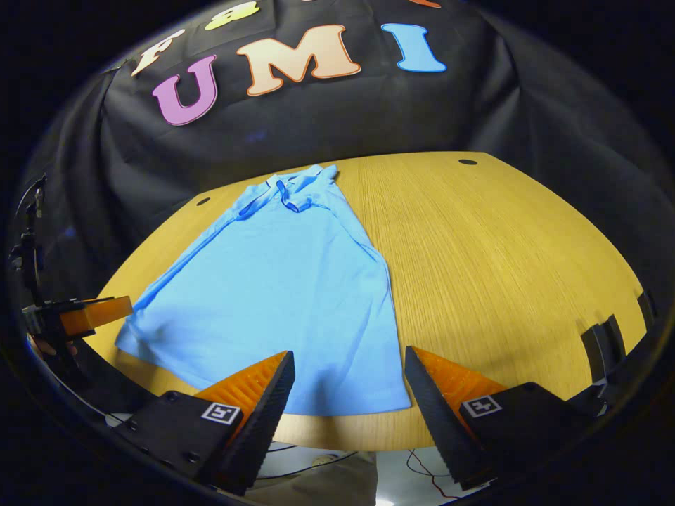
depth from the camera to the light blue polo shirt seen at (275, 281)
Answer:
27.5cm
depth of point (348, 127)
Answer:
60.8cm
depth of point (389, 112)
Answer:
56.6cm
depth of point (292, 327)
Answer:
21.5cm
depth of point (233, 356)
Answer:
19.4cm
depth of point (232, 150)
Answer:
64.2cm
